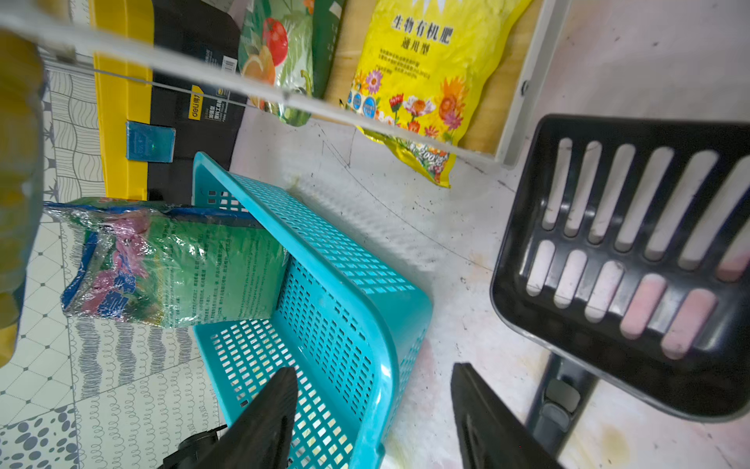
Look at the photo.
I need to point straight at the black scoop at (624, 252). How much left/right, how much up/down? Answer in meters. 0.132 right and 0.016 up
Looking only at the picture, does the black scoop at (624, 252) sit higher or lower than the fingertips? higher
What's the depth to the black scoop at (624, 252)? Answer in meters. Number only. 0.138
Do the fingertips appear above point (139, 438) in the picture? yes
